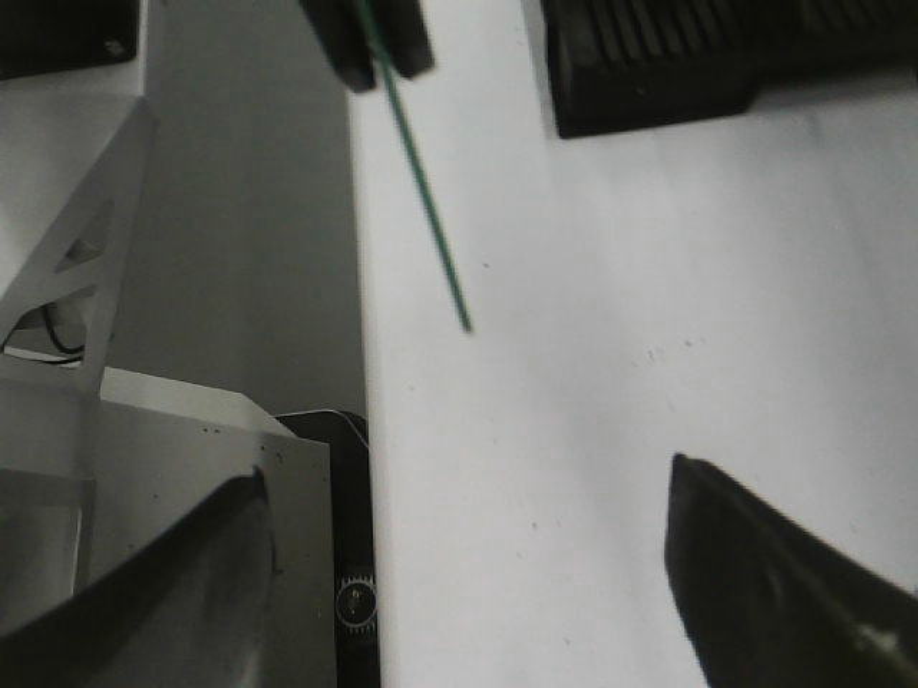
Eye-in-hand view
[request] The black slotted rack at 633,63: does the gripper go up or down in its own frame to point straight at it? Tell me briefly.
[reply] Shift up.
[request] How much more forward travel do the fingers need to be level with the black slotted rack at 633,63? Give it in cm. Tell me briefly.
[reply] 25.2 centimeters more.
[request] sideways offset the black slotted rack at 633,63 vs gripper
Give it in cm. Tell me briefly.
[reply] 7.7 centimeters to the right, approximately.
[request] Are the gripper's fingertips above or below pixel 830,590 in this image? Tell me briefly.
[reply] The gripper's fingertips appear above pixel 830,590 in the image.
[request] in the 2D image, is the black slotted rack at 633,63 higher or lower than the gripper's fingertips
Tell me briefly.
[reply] In the 2D image, the black slotted rack at 633,63 appears higher than the gripper's fingertips.
